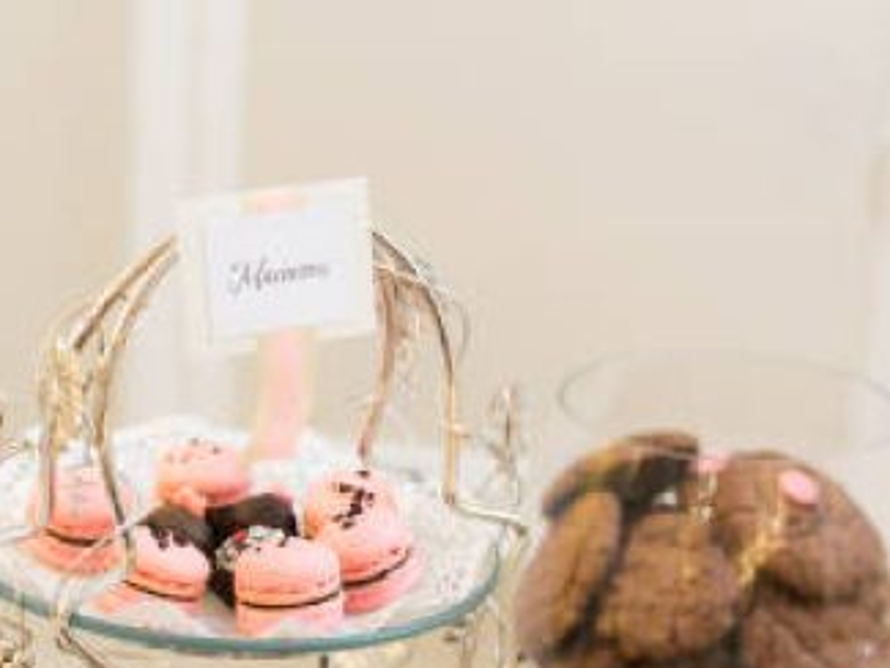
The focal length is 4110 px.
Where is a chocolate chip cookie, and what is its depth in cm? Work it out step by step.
Position in the image: (795, 527)
Edges: (716, 483), (877, 579)
Apparent size = √((877 − 716)² + (579 − 483)²) = 187 px
Actual size ≈ 8.3 cm
Distance from the camera = focal length × actual size / apparent size = 4110 × 8.3 / 187 = 182.4 cm
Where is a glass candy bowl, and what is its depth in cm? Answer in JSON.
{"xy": [718, 554], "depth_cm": 181.8}
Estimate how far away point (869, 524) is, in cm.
185.8
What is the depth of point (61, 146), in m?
2.23
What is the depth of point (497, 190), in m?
2.21
